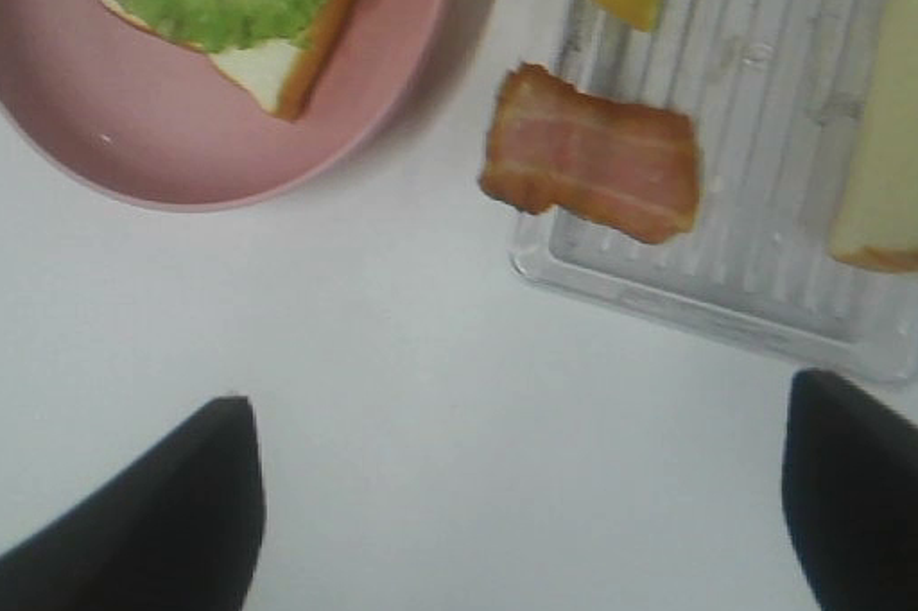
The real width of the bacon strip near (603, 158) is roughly 2 in.
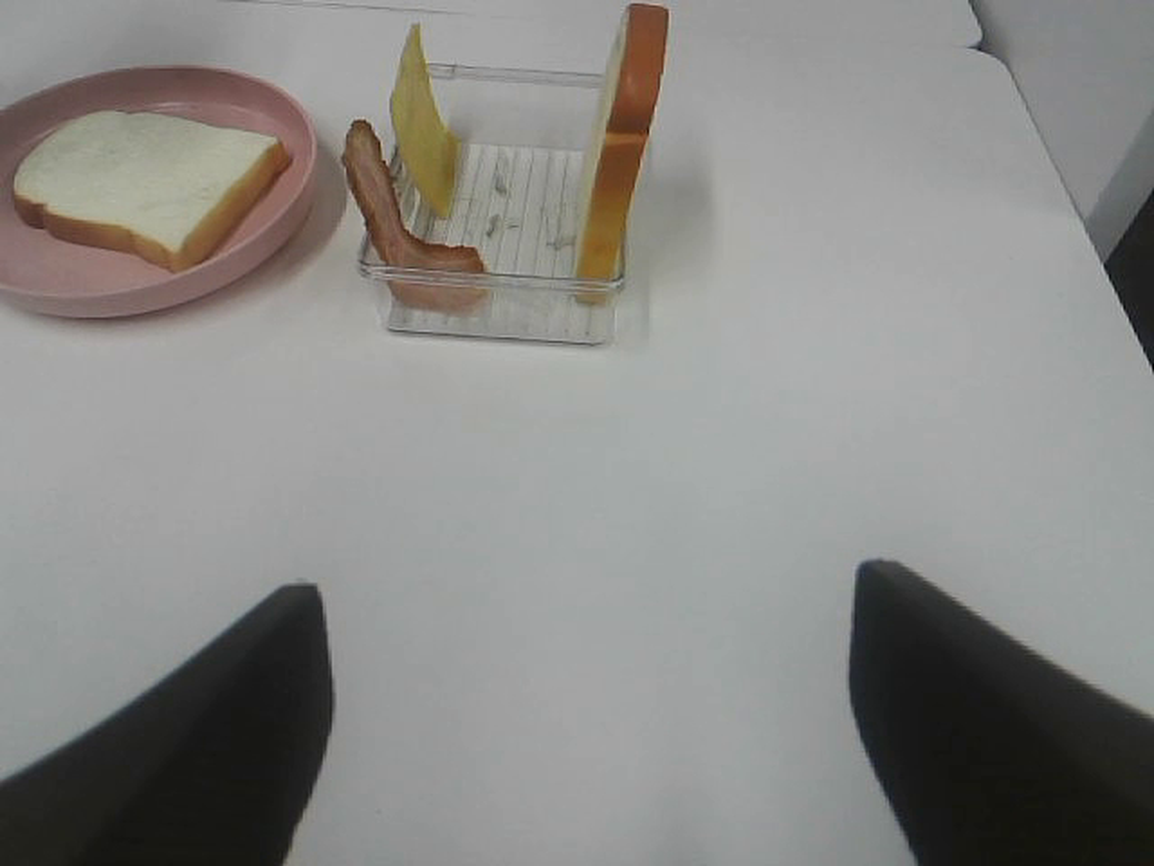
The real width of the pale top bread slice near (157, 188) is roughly 5 in.
